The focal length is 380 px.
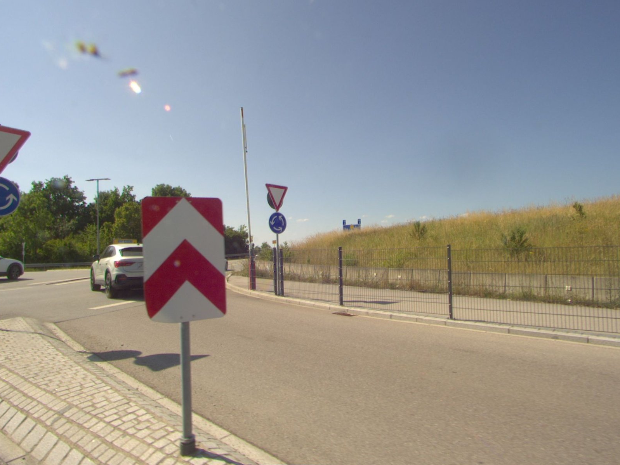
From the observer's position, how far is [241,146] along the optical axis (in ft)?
8.11

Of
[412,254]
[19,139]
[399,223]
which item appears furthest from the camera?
[399,223]

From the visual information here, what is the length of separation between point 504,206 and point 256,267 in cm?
2585

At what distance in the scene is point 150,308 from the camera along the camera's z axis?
8806 mm

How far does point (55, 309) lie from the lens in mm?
8595

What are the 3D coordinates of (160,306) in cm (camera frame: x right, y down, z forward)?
(-360, 172, 901)

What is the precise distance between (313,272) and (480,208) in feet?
40.7

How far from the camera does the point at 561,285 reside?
10317 millimetres

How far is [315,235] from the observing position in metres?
27.2

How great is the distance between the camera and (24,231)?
42323 millimetres

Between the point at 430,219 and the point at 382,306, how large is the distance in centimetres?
1824

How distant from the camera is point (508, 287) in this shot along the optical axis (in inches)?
440

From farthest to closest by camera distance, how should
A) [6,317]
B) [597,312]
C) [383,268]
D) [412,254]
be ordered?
[412,254], [383,268], [597,312], [6,317]

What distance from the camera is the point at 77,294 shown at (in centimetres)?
1172

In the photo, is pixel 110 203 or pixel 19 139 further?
pixel 110 203

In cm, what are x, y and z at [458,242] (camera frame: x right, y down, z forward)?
(696, 45, 1820)

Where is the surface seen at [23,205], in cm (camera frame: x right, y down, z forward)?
(-472, -44, 609)

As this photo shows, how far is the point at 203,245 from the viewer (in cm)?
228

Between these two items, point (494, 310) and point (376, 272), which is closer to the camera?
point (494, 310)

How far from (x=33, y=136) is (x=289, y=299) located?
21.1 ft

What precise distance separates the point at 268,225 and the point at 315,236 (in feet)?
59.1

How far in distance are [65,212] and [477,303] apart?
222 ft
